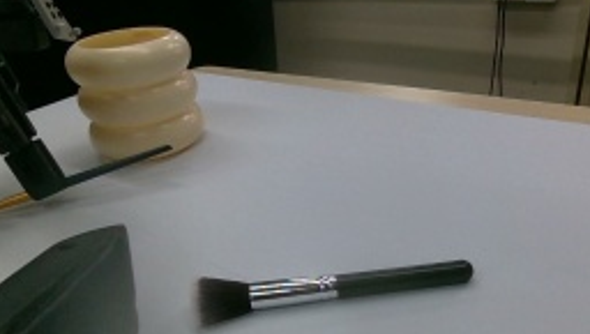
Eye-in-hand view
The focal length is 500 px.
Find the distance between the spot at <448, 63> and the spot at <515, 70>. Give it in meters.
0.204 meters

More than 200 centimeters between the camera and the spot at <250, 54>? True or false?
false

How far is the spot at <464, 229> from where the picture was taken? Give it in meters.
0.308 meters

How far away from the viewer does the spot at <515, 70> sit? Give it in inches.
58.3 inches

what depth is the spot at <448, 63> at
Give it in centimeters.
158.0 centimeters

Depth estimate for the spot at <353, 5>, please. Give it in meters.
1.671 meters

